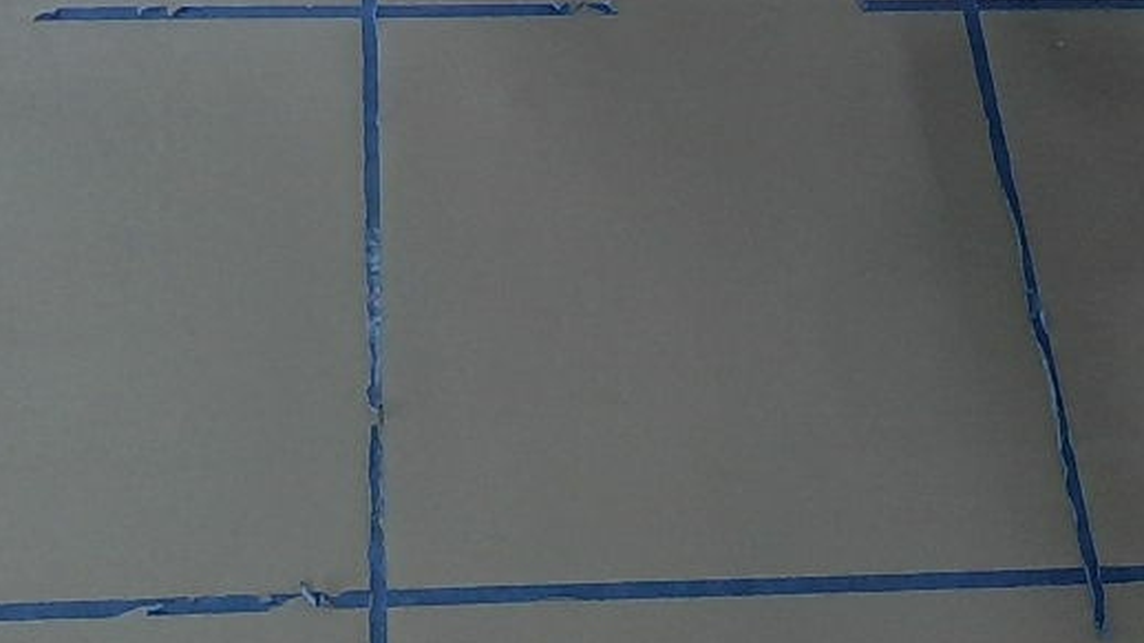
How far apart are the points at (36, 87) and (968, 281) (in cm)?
59.2
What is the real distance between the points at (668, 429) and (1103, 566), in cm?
25.7
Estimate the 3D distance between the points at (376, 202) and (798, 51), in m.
0.301
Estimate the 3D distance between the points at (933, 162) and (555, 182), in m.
0.242
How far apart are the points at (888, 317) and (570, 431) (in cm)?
21.1
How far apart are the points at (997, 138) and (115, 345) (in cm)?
56.8
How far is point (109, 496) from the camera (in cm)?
85.1
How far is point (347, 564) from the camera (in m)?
0.843
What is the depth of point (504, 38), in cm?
99.4
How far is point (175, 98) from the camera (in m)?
0.962
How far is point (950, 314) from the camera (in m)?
0.923
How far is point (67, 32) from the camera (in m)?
0.976
